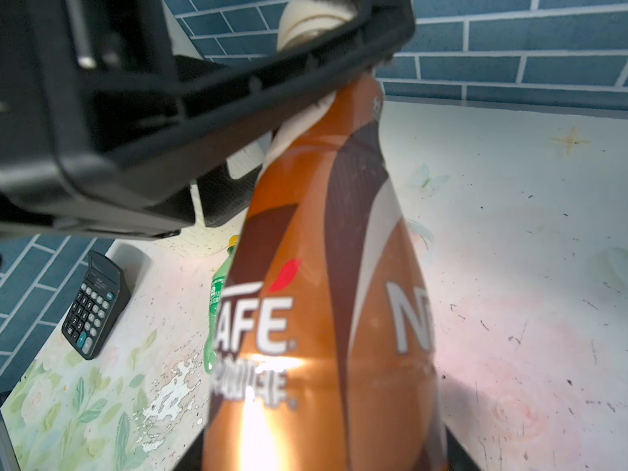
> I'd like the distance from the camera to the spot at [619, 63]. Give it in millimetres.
Roughly 286 mm.
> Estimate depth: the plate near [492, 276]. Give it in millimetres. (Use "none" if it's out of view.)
none
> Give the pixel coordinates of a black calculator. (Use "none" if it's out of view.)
[95, 305]
